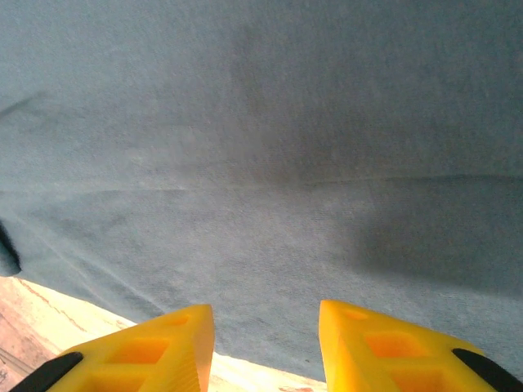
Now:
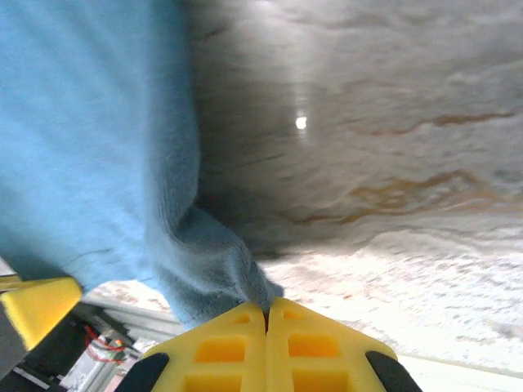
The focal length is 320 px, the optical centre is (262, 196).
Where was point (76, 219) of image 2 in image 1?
out of view
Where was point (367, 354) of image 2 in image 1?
on the gripper
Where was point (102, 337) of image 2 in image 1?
out of view
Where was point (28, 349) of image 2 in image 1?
out of view
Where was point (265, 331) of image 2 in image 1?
on the gripper
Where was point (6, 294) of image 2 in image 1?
out of view
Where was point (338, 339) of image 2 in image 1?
on the gripper
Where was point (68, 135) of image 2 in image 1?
out of view
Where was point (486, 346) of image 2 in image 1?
out of view
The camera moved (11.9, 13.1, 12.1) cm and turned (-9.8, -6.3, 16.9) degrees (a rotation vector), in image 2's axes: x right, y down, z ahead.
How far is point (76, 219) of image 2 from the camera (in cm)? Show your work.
Same point in image 1: out of view, so can't triangulate
Depth by eye ≈ 15.8 cm
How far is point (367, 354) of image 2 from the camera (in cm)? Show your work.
Same point in image 1: it moves with the camera, so can't triangulate
Depth by eye ≈ 6.2 cm
